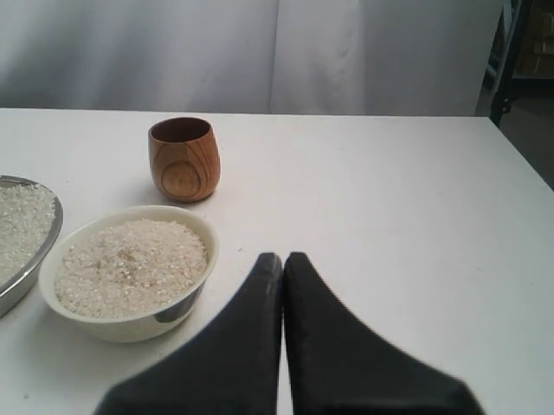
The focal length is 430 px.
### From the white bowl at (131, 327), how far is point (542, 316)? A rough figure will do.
Roughly 0.32 m.

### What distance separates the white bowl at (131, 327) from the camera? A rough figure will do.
Roughly 0.28 m.

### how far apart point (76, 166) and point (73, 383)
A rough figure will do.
Roughly 0.32 m.

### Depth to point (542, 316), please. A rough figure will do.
Roughly 0.35 m.

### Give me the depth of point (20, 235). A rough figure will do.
Roughly 0.38 m.

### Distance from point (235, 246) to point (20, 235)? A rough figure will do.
Roughly 0.19 m.

